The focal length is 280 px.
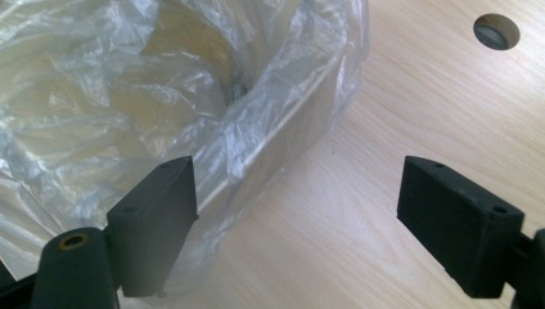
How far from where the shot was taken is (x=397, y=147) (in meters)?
0.277

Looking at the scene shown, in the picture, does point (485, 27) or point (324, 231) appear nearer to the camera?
point (324, 231)

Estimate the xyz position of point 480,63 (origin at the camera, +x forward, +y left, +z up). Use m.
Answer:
(0.303, -0.228, 0.099)

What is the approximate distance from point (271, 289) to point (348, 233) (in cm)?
8.4

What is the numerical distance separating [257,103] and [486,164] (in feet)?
0.852

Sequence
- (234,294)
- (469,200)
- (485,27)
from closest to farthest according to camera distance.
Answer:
(469,200), (234,294), (485,27)

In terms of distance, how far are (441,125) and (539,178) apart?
99 millimetres

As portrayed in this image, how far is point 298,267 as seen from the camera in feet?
0.806

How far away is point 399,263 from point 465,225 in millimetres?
200

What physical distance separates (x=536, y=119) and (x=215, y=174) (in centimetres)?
34.5

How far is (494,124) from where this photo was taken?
282 millimetres

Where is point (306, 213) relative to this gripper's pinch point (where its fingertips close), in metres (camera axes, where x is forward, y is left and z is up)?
(0.146, -0.023, -0.048)

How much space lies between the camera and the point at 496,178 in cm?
26.6

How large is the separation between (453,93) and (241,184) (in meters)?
0.281

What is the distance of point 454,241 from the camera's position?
0.076 metres

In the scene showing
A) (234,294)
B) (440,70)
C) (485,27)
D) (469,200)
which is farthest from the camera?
(485,27)

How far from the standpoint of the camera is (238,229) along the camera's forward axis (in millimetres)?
255

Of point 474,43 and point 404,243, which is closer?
point 404,243

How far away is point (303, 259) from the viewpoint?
9.74 inches

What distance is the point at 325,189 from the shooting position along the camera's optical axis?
26.5cm

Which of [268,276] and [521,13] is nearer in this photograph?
[268,276]

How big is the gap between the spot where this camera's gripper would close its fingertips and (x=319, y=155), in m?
0.168

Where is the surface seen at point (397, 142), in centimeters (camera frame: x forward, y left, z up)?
(27.9, -12.6, 1.2)

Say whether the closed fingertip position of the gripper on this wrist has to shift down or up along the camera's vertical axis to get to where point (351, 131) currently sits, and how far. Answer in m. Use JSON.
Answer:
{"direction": "up", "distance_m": 0.029}

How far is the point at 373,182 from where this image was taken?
267 millimetres

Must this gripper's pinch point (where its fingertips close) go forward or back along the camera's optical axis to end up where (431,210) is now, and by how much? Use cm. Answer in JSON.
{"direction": "back", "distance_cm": 2.8}

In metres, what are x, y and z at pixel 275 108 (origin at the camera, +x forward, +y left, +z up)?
(0.130, -0.002, 0.021)
